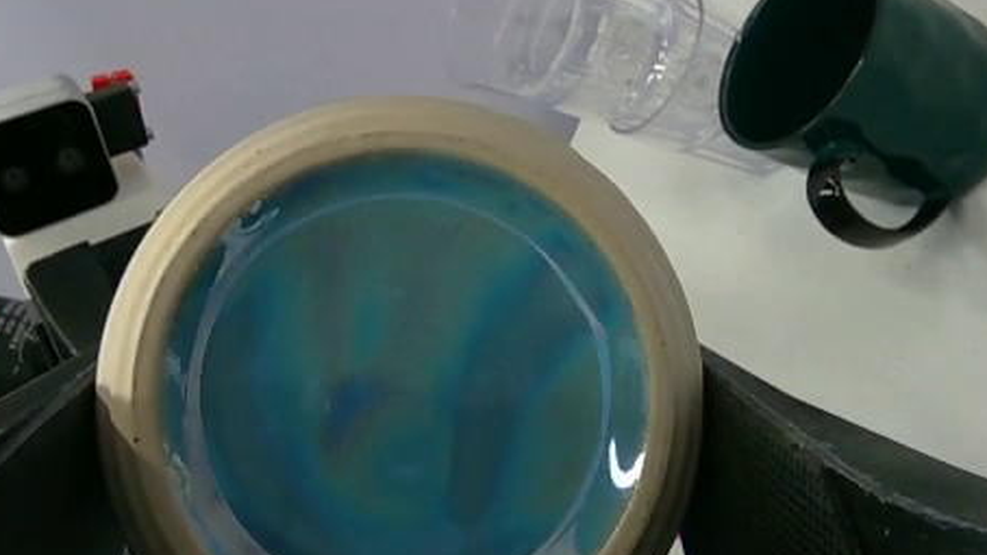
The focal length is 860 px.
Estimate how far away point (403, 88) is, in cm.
72.9
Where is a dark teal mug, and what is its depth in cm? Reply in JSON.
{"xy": [859, 77], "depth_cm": 31.0}
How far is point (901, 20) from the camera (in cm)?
30.8
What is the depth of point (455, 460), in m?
0.111
